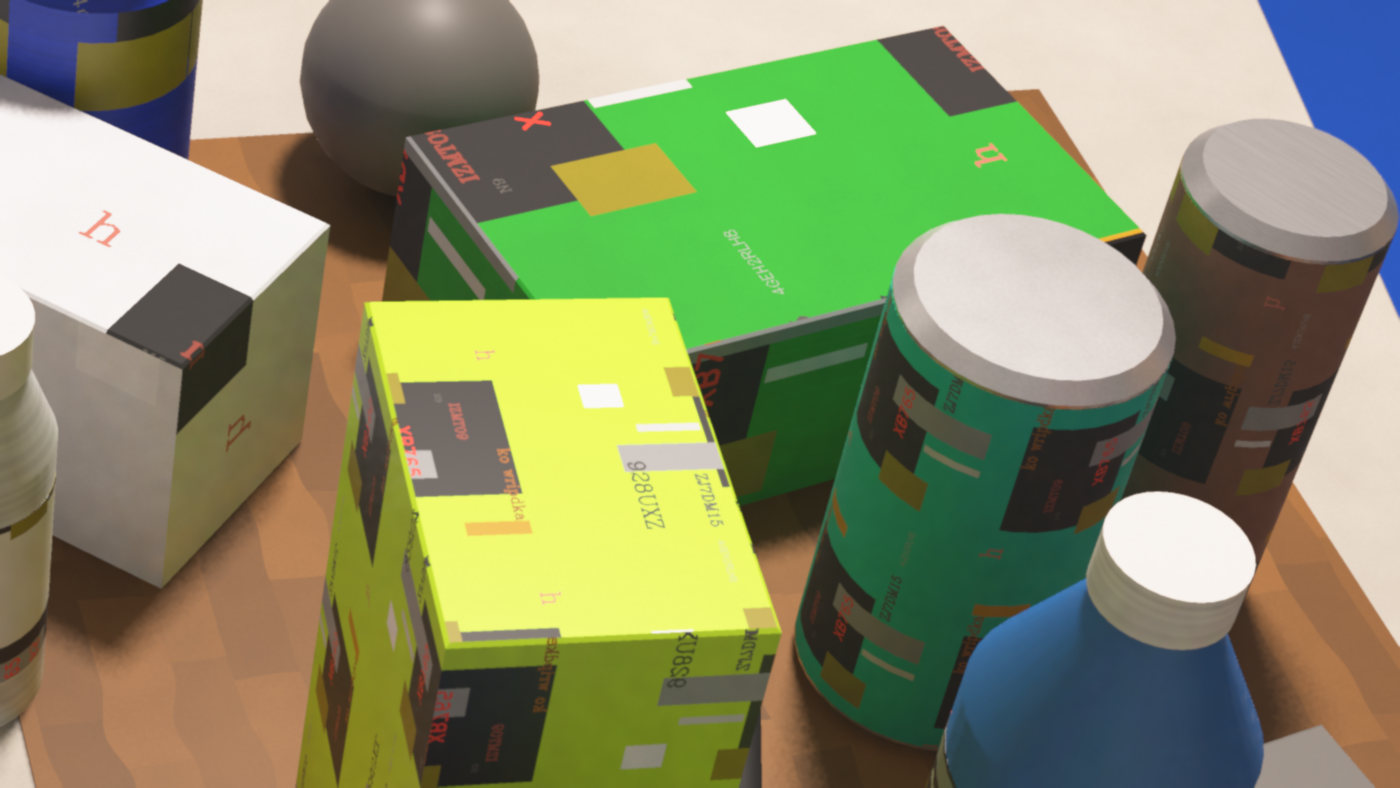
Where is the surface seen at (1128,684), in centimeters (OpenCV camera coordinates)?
(8.3, 5.6, 61.5)

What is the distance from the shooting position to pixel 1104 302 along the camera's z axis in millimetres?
726

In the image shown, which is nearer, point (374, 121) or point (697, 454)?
point (697, 454)

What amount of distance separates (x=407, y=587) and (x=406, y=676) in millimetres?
17

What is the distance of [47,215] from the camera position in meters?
0.759

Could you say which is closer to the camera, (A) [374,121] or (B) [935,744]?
(B) [935,744]

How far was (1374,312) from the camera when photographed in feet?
3.115

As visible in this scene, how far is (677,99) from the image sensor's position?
2.810ft

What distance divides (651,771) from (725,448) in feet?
0.702

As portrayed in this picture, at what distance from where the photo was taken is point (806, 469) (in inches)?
33.01

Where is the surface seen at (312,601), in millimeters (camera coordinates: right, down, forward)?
(-95, 51, 782)

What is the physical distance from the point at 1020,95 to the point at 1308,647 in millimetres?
238

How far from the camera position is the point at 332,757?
26.99 inches

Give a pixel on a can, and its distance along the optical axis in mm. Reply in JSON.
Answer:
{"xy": [1257, 310], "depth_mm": 750}

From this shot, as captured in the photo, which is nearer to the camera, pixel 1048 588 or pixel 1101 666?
pixel 1101 666

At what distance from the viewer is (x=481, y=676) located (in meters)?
0.579

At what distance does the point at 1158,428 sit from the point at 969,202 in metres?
0.096

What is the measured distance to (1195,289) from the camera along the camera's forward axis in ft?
2.480
